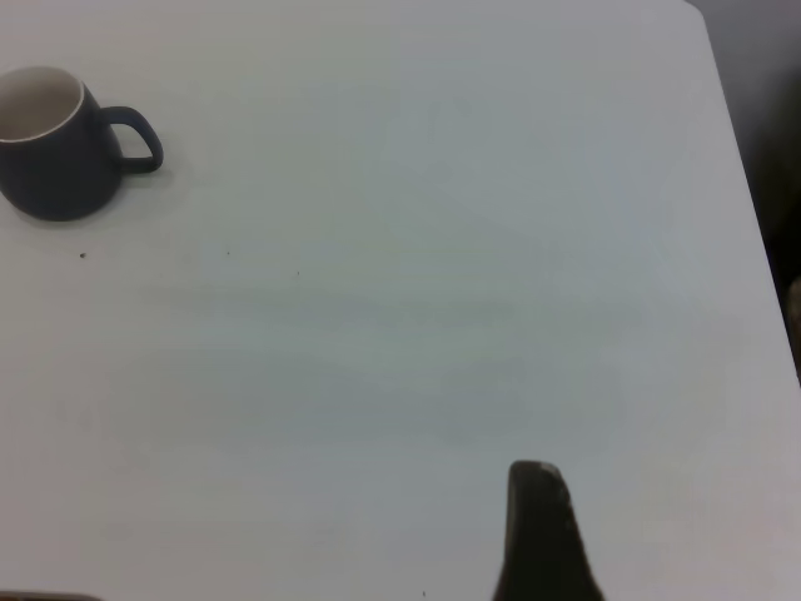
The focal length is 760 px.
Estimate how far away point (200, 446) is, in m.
0.496
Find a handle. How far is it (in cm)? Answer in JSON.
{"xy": [123, 115], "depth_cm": 56.6}
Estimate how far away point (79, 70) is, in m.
0.684
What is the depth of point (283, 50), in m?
0.699
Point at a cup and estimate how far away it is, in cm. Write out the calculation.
Pixel: (65, 165)
Opposite edges: (81, 80), (81, 217)
Apparent span = 217 - 80 = 137 px
Actual span ≈ 10.4 cm
Depth = focal length × actual span / apparent span = 760 × 10.4 / 137 = 57.7 cm
